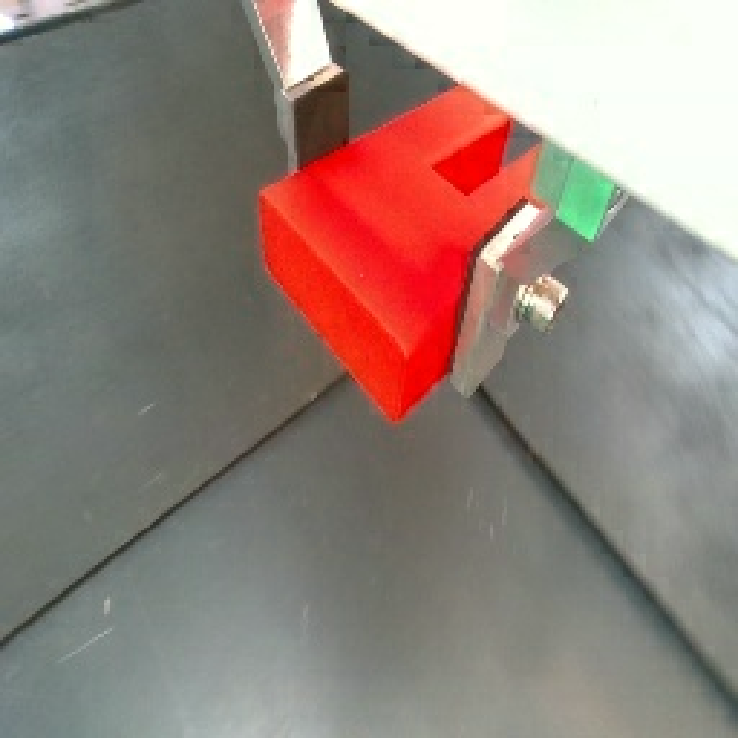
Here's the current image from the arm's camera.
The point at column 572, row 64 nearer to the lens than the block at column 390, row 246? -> yes
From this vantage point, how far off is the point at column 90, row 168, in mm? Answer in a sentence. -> Relative to the camera, the point at column 90, row 168 sits at a depth of 243 millimeters.
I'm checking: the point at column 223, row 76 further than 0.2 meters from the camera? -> yes
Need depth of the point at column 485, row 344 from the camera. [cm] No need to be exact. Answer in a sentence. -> The point at column 485, row 344 is at a depth of 12 centimeters.
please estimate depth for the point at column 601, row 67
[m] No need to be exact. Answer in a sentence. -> Relative to the camera, the point at column 601, row 67 sits at a depth of 0.06 meters.
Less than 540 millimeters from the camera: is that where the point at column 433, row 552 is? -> yes
